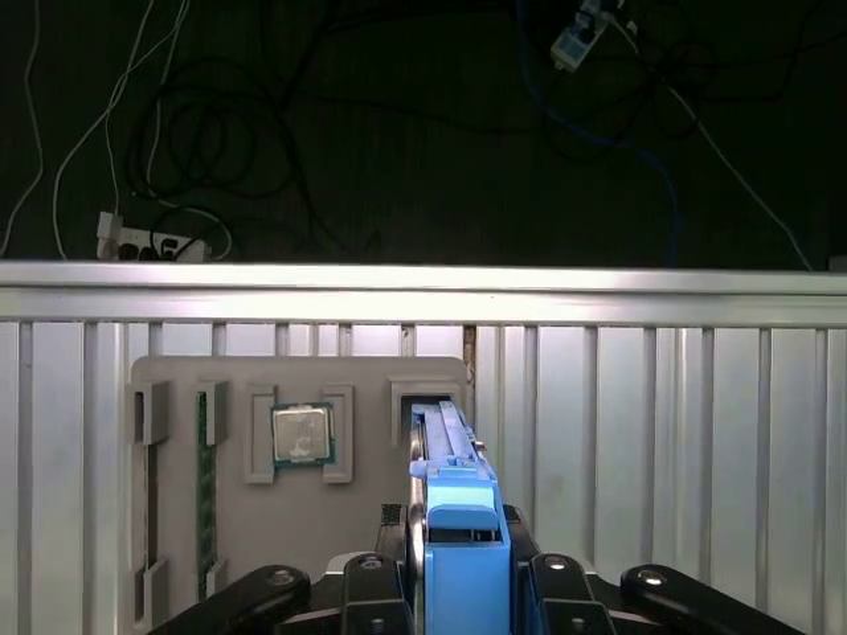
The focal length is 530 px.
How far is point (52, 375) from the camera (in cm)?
32.2
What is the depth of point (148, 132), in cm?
112.9
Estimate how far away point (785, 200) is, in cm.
120.8
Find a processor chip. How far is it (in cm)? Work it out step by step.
Location: (301, 429)
Edge pixels: (272, 436), (331, 432)
Size in the image = √((331 − 272)² + (436 − 432)²) = 59 px
Physical size ≈ 3.4 cm
Distance = focal length × physical size / size in the image = 530 × 3.4 / 59 = 30.5 cm
